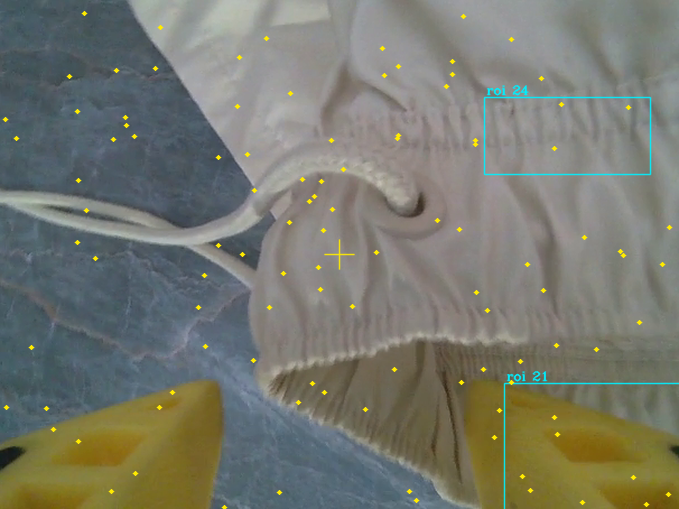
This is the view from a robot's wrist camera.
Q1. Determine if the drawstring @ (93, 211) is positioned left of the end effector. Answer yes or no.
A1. Yes.

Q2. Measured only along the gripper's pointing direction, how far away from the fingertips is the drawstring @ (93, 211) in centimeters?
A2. 10.1

